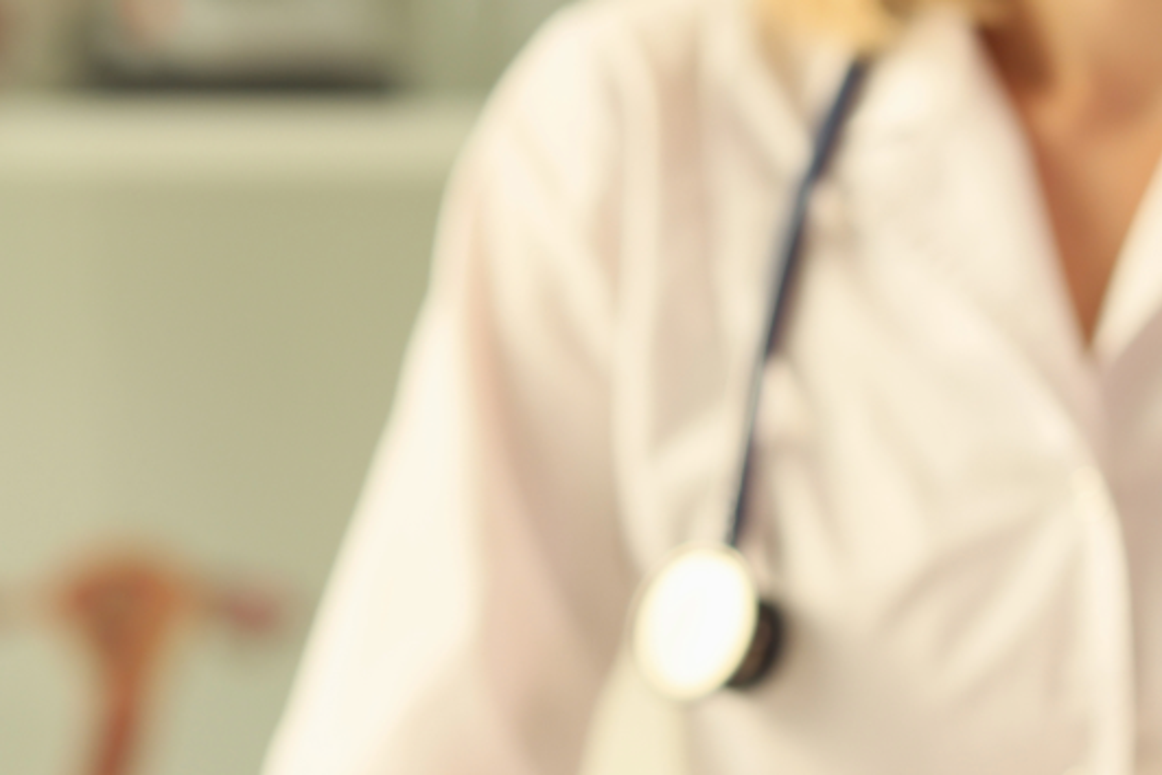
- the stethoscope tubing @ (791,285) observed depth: 4.5 feet
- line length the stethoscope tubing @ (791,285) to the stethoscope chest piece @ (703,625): 0.5 feet
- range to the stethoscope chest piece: 4.3 feet
